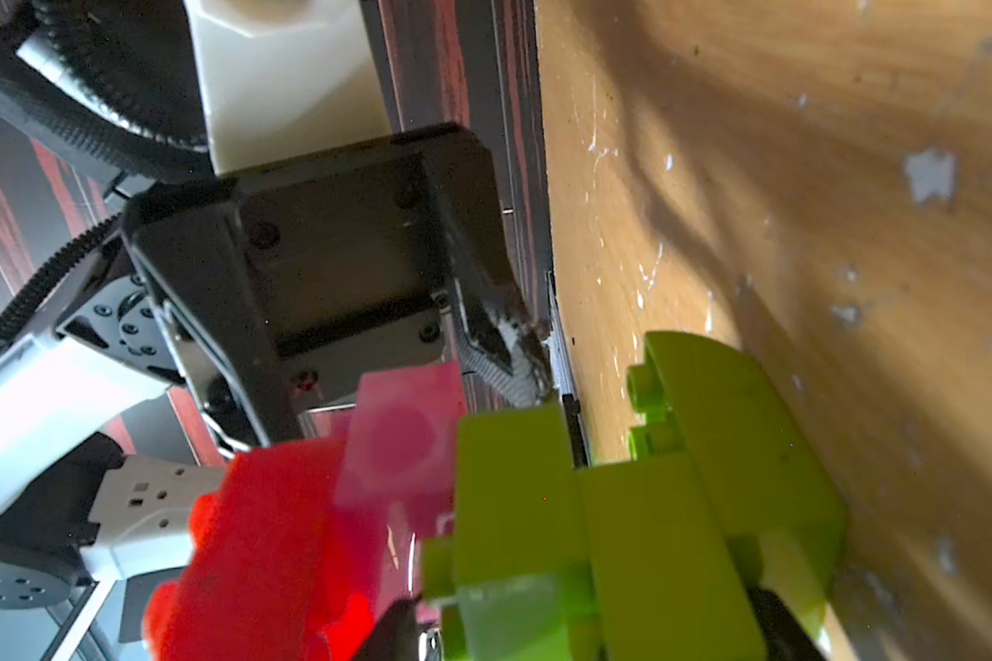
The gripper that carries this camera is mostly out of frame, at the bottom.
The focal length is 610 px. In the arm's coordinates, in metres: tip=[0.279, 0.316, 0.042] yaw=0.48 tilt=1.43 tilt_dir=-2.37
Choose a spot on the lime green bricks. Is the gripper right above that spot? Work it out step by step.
Lime green bricks: pixel (589, 551)
Going straight down, the gripper lands at: (810, 590)
Error right in the picture ≈ -0.001 m
Error up in the picture ≈ 0.021 m
Picture right, in the arm's axes = (cos(yaw), sin(yaw)) = (cos(0.48), sin(0.48)) = (0.887, 0.462)
Picture up, in the arm's axes = (-sin(yaw), cos(yaw)) = (-0.462, 0.887)
Move = error right · picture right + error up · picture up = -0.001 · (0.887, 0.462) + 0.021 · (-0.462, 0.887) = (-0.011, 0.018) m
Goal = tip + move = (0.279, 0.316) + (-0.011, 0.018) = (0.268, 0.334) m
Distance to move = √((-0.011)² + 0.018²) = 0.021 m
Lined up (within 0.02 m)? 0.021 ≥ 0.02, so no
